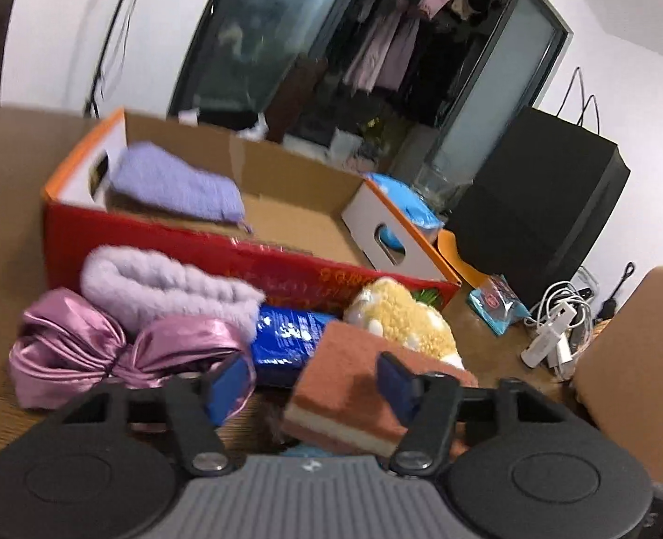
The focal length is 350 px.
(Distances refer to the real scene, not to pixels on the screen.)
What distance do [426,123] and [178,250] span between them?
11.469ft

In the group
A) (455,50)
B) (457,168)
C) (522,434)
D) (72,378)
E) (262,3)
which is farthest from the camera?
(455,50)

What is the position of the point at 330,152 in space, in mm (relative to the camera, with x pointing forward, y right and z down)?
(3613, -2, -1260)

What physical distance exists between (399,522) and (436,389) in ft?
0.175

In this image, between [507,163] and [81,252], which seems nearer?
[81,252]

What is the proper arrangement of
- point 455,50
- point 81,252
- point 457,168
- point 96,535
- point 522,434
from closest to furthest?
1. point 96,535
2. point 522,434
3. point 81,252
4. point 457,168
5. point 455,50

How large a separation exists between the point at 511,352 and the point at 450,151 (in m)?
2.224

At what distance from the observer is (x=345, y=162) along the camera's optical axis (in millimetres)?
3617

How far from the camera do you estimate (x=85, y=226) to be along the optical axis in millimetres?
152

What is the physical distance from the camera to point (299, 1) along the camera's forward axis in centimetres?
146.2

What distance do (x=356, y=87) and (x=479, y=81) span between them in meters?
1.171

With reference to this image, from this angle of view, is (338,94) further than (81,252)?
Yes

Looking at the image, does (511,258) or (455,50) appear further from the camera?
(455,50)

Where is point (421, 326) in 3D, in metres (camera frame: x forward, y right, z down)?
(0.229, 0.061, 0.039)

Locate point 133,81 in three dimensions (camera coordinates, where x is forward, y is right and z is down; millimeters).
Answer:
(1315, -948, -925)

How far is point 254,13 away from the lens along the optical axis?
1439 mm

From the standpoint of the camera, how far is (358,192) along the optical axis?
46.2cm

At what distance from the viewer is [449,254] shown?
1.848 feet

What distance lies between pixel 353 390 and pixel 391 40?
3.224 m

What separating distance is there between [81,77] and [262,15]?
98.7 cm

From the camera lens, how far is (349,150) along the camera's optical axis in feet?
11.926

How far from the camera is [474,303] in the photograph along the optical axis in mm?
452

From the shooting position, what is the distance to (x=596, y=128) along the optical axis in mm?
1962
